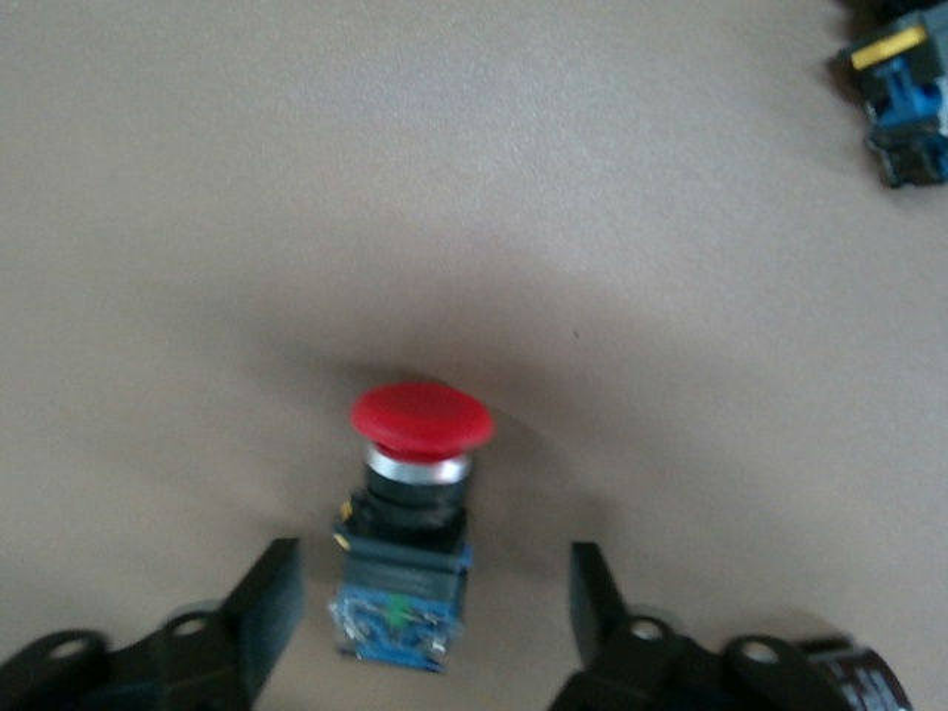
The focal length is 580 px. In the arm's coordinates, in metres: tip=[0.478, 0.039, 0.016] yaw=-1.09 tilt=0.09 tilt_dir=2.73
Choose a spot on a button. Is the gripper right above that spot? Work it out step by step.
Button: at (411, 510)
Going straight down, the gripper lands at: (439, 566)
Error right in the image ≈ -0.008 m
Error up in the image ≈ 0.018 m
Image right, in the arm's axes = (cos(yaw), sin(yaw)) = (cos(-1.09), sin(-1.09)) = (0.462, -0.887)
Image up, in the arm's axes = (-sin(yaw), cos(yaw)) = (0.887, 0.462)
Move = error right × image right + error up × image up = -0.008 × (0.462, -0.887) + 0.018 × (0.887, 0.462) = (0.012, 0.015) m
New position = tip + move = (0.478, 0.039) + (0.012, 0.015) = (0.490, 0.054) m
Length of the move = √(0.012² + 0.015²) = 0.019 m
Lined up (within 0.02 m)? 0.019 < 0.02, so yes
